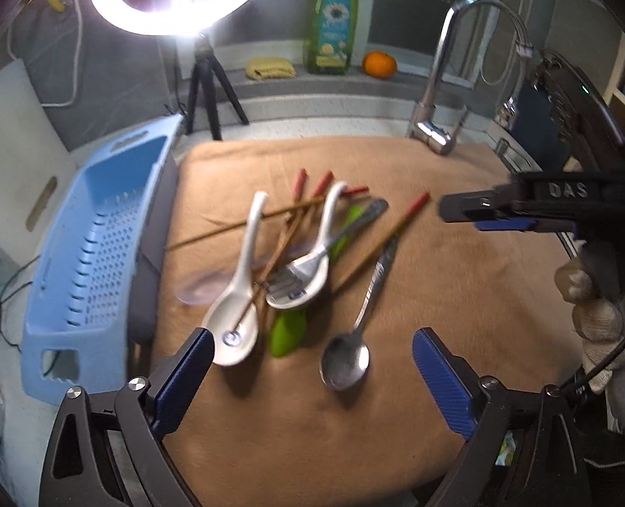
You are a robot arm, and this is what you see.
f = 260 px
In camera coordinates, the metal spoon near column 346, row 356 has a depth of 19.2 centimetres.
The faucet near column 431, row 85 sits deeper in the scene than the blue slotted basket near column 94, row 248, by 4.1 centimetres.
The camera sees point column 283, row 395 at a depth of 17.3 centimetres.
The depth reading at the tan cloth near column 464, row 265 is 24.5 centimetres.
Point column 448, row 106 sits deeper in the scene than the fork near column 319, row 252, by 25.6 centimetres.
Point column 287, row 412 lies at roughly 16.5 centimetres from the camera.
